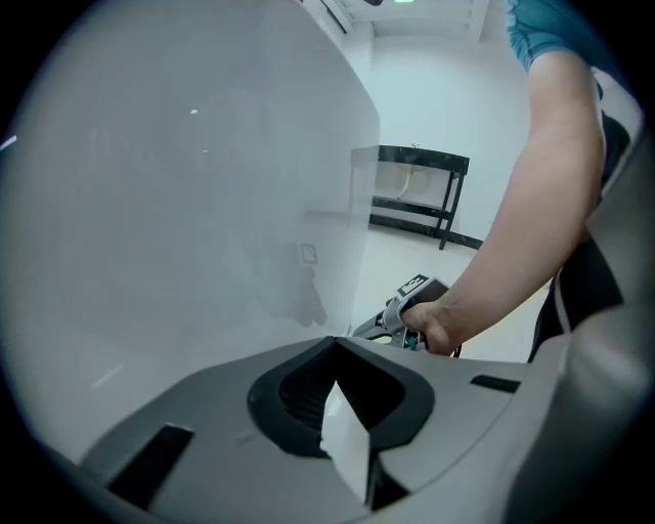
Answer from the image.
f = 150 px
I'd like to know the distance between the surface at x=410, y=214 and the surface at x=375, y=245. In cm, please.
91.7 cm

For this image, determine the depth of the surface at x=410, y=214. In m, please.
1.781 m

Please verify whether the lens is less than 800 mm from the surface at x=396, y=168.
no

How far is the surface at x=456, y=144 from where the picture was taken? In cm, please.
120.9 cm

